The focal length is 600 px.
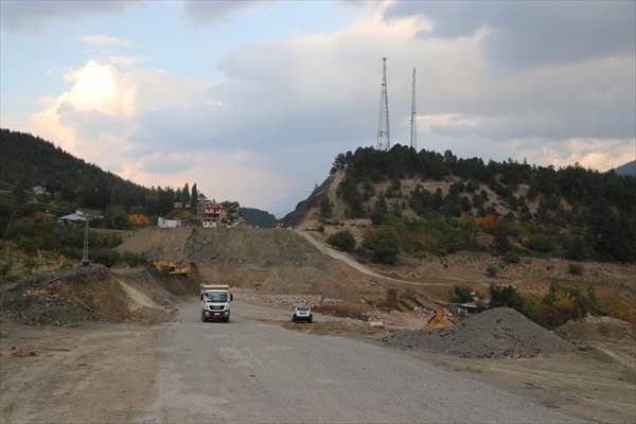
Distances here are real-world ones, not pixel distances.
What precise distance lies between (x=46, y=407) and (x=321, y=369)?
26.9ft

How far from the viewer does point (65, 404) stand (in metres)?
14.1

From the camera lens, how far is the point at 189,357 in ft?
70.5

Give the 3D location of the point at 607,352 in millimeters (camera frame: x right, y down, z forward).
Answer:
(11645, 5642, 24156)

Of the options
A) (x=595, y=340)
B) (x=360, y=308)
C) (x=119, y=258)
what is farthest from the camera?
(x=119, y=258)

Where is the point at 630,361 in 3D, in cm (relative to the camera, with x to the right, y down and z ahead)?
(1216, 584, 2342)

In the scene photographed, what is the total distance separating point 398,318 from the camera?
55.5 meters

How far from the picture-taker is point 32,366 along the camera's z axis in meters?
19.4

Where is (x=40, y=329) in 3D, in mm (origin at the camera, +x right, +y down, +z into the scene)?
(-13821, 5840, 29984)

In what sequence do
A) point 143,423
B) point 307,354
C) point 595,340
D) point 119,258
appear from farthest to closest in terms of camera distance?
point 119,258
point 595,340
point 307,354
point 143,423

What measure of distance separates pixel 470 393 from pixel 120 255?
60666 millimetres

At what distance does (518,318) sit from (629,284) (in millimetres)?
61642

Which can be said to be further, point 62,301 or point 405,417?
point 62,301

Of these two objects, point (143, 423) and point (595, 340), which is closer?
point (143, 423)

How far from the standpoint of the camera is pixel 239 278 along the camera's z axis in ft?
251

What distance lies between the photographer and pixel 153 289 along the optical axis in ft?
186

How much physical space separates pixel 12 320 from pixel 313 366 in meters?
19.3

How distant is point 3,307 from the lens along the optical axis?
32250 millimetres

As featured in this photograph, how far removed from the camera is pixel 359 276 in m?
72.0

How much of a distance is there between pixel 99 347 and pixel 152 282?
34.9 metres

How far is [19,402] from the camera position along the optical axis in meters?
14.4

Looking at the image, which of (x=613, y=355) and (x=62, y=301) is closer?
(x=613, y=355)

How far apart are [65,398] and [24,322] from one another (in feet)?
60.6
